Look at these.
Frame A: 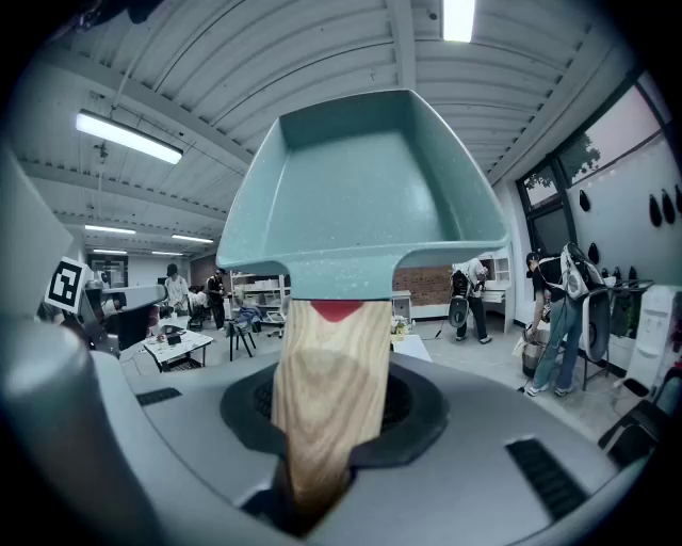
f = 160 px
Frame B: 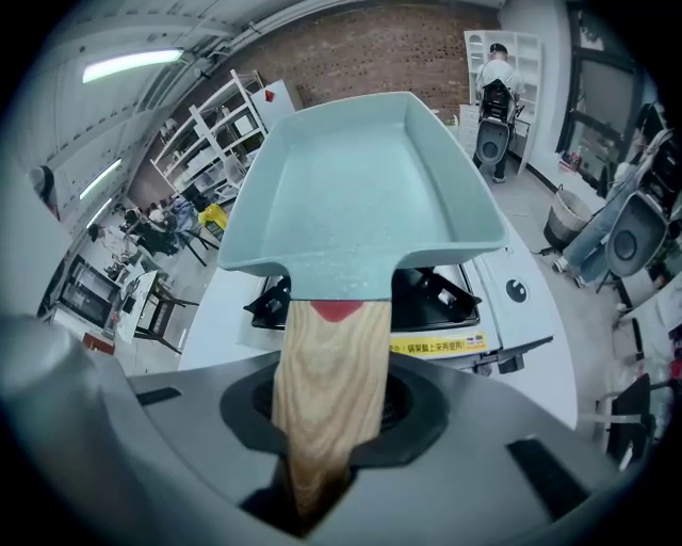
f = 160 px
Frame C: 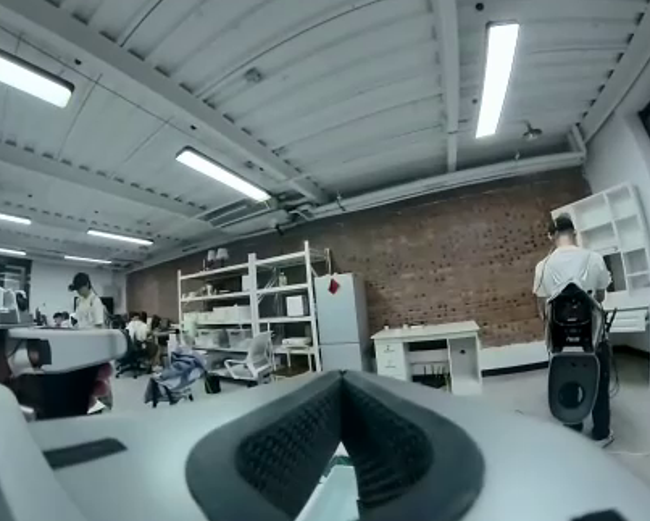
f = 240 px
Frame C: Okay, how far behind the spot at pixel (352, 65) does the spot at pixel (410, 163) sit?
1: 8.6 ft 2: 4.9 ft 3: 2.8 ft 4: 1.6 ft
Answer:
2
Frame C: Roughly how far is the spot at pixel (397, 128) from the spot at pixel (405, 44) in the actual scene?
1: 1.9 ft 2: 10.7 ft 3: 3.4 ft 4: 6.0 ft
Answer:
3
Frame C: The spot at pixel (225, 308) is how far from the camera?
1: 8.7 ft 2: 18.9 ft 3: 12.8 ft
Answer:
3
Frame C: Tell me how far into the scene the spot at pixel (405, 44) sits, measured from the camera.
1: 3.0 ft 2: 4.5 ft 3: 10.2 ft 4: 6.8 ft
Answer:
2
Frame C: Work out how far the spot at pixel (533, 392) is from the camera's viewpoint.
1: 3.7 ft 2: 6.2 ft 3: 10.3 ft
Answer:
2
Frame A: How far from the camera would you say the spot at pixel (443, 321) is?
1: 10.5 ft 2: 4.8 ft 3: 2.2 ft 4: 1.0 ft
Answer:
1
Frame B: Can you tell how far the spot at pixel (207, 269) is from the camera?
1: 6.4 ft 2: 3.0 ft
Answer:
1
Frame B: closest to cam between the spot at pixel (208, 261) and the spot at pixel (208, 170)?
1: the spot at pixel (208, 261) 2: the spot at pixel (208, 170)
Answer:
1
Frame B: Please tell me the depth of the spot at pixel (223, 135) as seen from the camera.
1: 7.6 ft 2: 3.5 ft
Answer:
1
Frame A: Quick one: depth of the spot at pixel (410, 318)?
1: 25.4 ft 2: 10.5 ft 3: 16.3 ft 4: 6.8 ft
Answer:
2
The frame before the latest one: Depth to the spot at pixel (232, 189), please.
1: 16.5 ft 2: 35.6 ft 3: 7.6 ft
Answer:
3
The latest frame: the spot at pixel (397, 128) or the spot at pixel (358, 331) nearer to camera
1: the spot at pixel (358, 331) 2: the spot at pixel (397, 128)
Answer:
2
